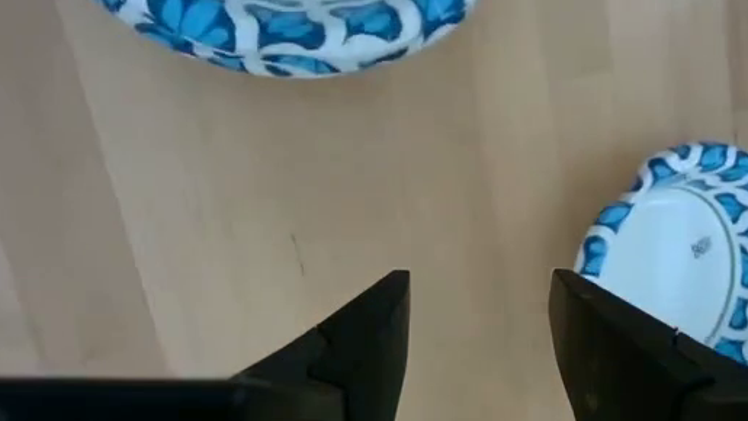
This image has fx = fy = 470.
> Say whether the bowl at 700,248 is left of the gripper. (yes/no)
No.
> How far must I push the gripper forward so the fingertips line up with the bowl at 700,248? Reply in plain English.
Only counting the approach direction, the bowl at 700,248 is forward of the fingertip plane by 19.5 cm.
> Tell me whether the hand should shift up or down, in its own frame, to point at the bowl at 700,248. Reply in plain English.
In the gripper frame, pointing straight at the bowl at 700,248 requires the gripper to move down.
